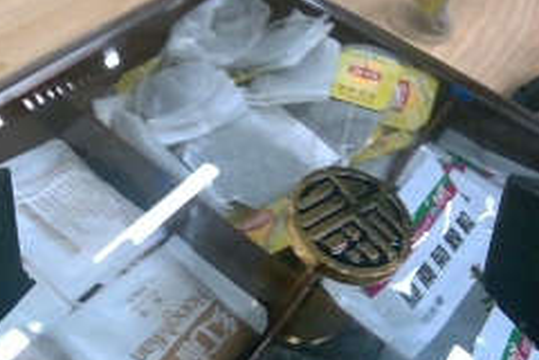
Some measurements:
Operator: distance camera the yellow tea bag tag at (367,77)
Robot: 21.7 cm
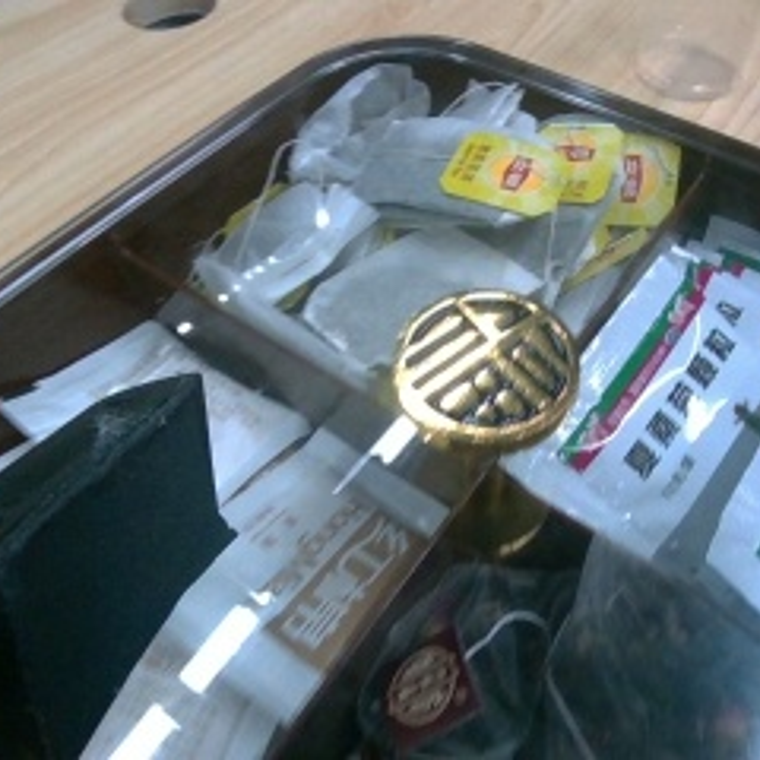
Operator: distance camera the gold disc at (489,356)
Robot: 11.9 cm
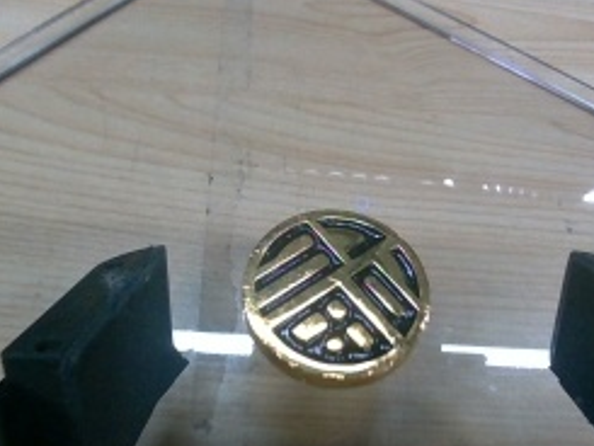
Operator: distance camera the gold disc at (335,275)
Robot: 9.3 cm
